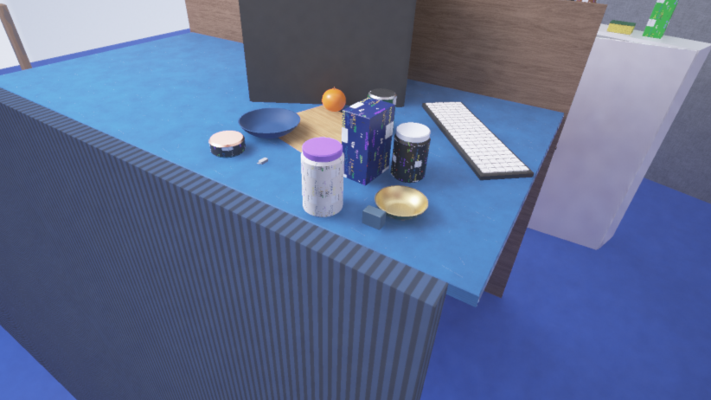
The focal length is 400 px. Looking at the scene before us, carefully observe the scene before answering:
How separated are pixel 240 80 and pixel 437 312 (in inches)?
53.35

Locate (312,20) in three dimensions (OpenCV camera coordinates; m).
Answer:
(-0.119, -0.503, 1.113)

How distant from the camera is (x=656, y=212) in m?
2.331

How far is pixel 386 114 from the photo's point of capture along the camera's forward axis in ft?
2.757

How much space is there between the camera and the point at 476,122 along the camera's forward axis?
114.4 cm

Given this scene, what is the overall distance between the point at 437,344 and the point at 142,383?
44.74 inches

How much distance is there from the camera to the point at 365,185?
2.896 feet

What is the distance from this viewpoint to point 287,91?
1.231m

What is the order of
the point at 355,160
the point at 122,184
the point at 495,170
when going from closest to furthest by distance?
the point at 122,184 < the point at 355,160 < the point at 495,170

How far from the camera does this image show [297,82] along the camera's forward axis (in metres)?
1.215

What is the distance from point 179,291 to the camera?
0.386 m

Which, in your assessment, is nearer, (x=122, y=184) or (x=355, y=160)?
(x=122, y=184)

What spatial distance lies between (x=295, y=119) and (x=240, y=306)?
824mm

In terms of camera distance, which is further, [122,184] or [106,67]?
[106,67]

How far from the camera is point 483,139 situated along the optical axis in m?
1.055

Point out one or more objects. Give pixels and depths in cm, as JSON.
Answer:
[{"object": "box", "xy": [367, 139], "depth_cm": 82.0}, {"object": "keyboard", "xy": [476, 142], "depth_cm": 104.1}, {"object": "bowl", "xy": [269, 122], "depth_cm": 111.6}, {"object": "can", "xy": [227, 144], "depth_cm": 94.2}]

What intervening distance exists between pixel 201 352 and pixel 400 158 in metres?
0.567

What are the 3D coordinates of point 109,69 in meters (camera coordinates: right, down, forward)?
(-0.911, -0.483, 1.456)
